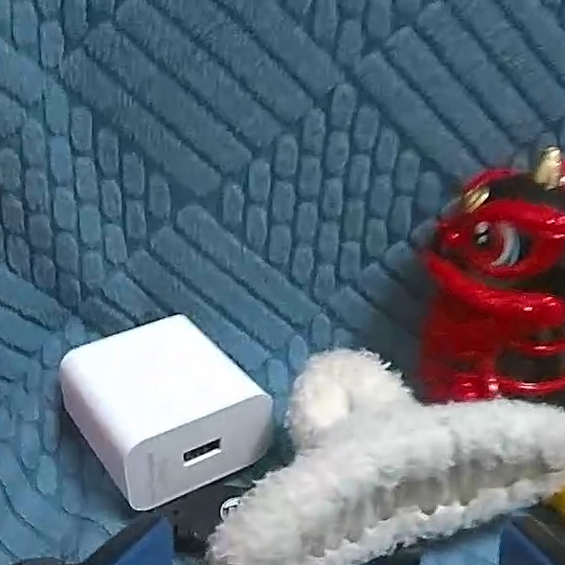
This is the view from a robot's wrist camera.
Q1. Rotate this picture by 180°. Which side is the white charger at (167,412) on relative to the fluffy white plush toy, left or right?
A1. right

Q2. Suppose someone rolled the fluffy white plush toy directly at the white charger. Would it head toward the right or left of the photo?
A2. left

